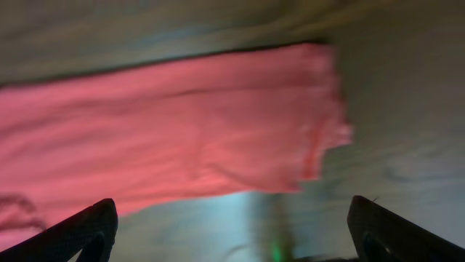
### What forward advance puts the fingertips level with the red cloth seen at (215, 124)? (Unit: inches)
Something like 5.5 inches.

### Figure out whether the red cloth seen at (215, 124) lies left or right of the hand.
Left, as far as I can tell.

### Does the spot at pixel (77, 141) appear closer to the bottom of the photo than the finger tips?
No.

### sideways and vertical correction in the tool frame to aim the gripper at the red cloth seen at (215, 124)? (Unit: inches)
Move 0.6 inches to the left and 0.8 inches down.

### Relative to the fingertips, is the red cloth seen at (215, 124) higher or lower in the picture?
In the picture, the red cloth seen at (215, 124) appears higher than the fingertips.

